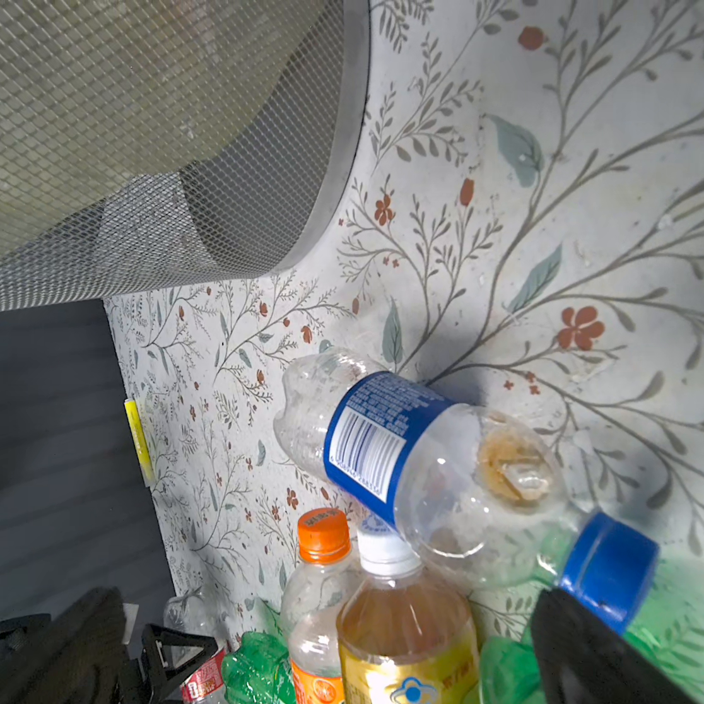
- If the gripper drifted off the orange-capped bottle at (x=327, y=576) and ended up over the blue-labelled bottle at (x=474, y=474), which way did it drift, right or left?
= right
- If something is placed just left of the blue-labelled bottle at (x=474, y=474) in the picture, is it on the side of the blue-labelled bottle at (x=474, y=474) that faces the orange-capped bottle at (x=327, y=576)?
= yes
